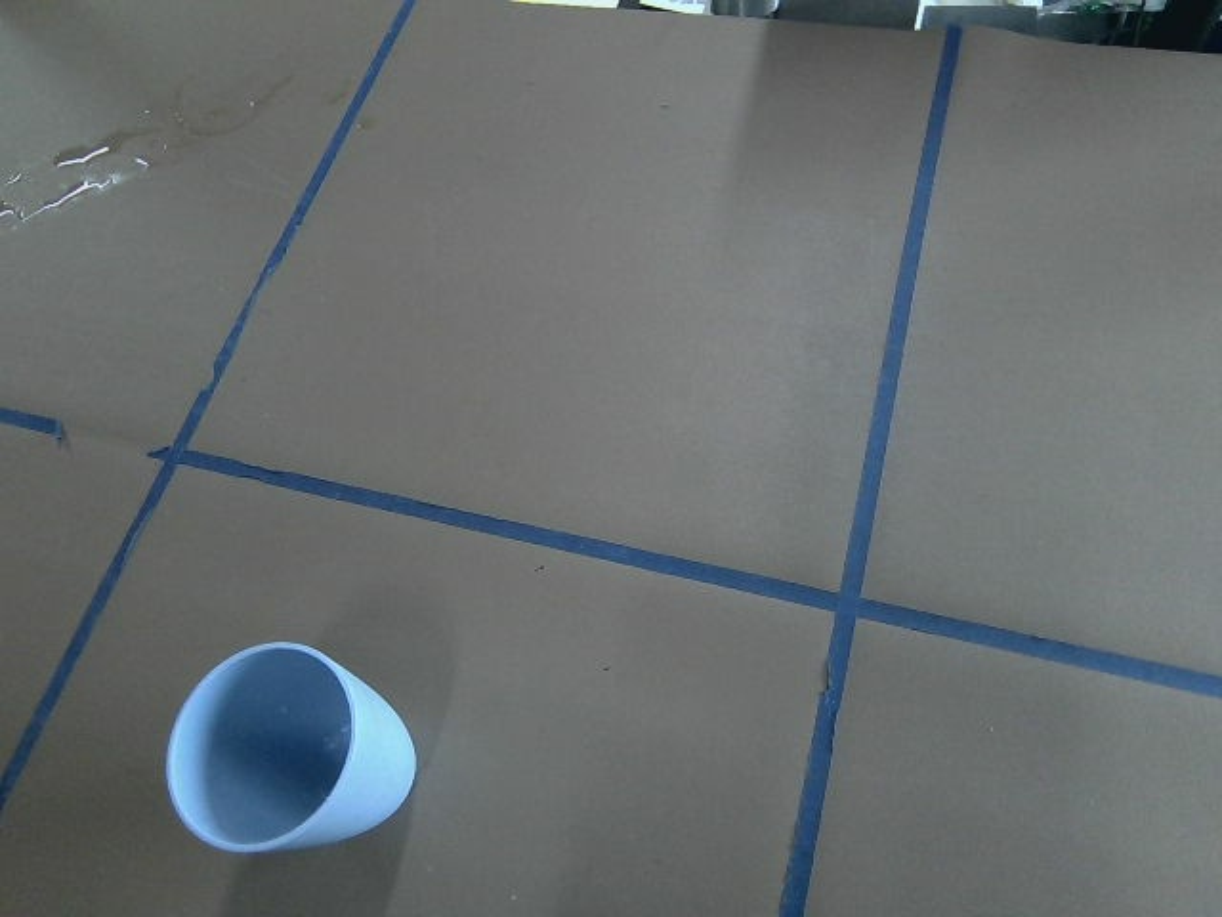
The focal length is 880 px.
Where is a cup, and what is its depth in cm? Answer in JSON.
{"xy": [291, 755], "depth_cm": 43.1}
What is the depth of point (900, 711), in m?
0.415
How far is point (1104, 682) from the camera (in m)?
0.408
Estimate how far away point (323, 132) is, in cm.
62.9
